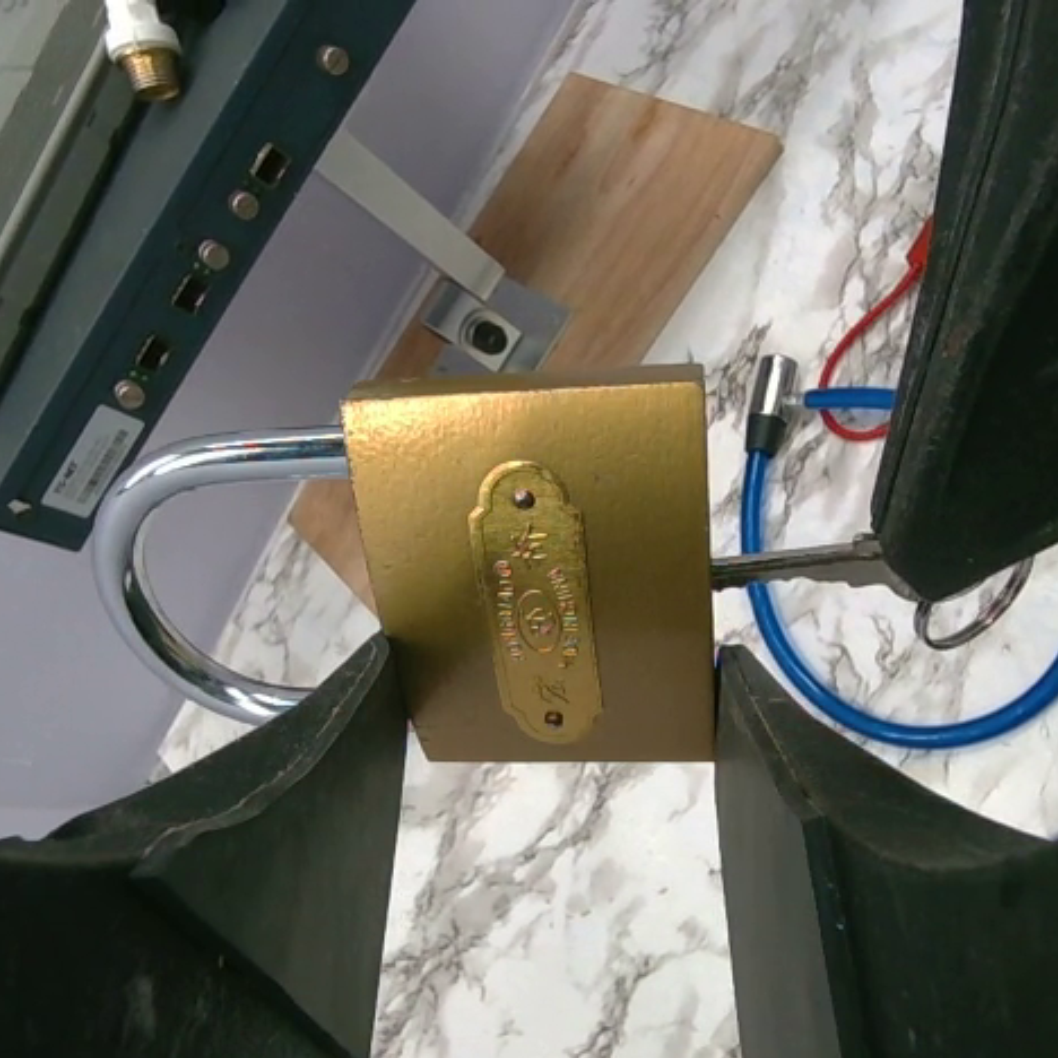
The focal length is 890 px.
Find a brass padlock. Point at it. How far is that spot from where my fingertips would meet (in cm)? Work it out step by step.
Where the fingertips would meet: pixel (569, 665), depth ~ 14.9 cm
Brass padlock: pixel (534, 509), depth ~ 12.3 cm
Forward = object depth - fingertip depth = 12.3 - 14.9 = -2.6 cm
Right of the fingertips ~ -0.4 cm
Down from the fingertips ~ -2.5 cm
Distance = sqrt(forward**2 + right**2 + down**2) = sqrt((-2.6)**2 + (-0.4)**2 + (-2.5)**2) = 3.6 cm
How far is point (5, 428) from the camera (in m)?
0.370
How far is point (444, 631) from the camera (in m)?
0.134
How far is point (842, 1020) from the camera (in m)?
0.071
